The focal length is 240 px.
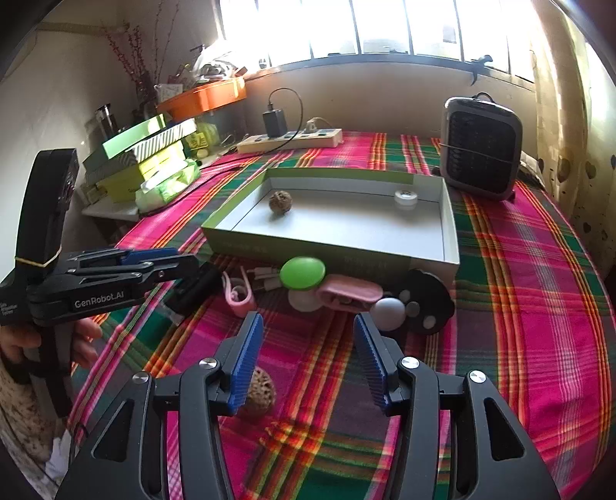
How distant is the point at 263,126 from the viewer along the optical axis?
0.68 m

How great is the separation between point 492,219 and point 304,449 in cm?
30.4

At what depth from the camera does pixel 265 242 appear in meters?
0.20

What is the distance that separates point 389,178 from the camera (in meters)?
0.26

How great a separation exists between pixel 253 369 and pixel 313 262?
3.91 inches

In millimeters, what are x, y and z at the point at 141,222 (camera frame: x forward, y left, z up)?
(372, 314, 69)

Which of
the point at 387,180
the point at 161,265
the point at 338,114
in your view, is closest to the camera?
the point at 161,265

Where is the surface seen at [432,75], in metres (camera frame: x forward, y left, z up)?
(0.400, -0.317, 0.461)

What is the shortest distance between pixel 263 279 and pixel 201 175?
396mm

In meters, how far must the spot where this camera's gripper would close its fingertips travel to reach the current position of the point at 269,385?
0.05

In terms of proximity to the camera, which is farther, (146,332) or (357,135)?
(357,135)

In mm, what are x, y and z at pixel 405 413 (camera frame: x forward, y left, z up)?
(60, -32, -50)

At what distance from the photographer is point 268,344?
167mm

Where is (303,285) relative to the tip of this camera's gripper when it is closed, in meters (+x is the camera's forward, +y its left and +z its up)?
(0.034, 0.003, 0.018)

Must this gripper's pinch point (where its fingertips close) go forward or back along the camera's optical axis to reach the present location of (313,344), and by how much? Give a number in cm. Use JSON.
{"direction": "forward", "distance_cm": 3.2}

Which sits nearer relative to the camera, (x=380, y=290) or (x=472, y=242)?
(x=380, y=290)

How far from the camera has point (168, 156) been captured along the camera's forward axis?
480mm

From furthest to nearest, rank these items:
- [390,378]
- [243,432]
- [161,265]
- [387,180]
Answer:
[387,180] → [161,265] → [243,432] → [390,378]

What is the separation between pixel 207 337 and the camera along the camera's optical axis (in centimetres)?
17.6

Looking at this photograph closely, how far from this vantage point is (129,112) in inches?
29.26

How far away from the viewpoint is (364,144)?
18.22 inches

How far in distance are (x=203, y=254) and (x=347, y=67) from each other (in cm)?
59.8

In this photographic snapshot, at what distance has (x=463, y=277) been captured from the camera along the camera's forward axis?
0.579 feet

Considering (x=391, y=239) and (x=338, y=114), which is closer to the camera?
(x=391, y=239)

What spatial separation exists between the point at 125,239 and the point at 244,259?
28.5 cm

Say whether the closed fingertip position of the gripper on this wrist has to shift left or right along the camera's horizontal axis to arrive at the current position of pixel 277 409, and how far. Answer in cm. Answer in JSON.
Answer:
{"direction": "left", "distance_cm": 2.0}

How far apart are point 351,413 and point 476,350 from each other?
0.10m
